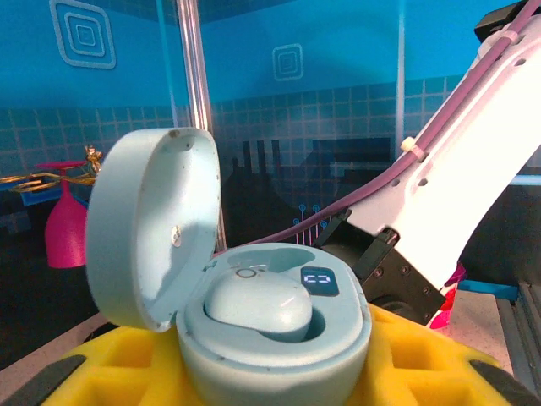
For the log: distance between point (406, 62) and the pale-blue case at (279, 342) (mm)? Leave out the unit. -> 707
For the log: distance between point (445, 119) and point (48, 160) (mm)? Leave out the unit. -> 624
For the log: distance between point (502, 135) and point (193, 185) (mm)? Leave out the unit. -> 188
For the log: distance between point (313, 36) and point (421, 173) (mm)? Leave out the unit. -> 620
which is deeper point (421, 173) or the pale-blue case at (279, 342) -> point (421, 173)
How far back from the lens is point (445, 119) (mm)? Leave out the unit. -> 207
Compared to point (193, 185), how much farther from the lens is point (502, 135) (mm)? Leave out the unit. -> 96
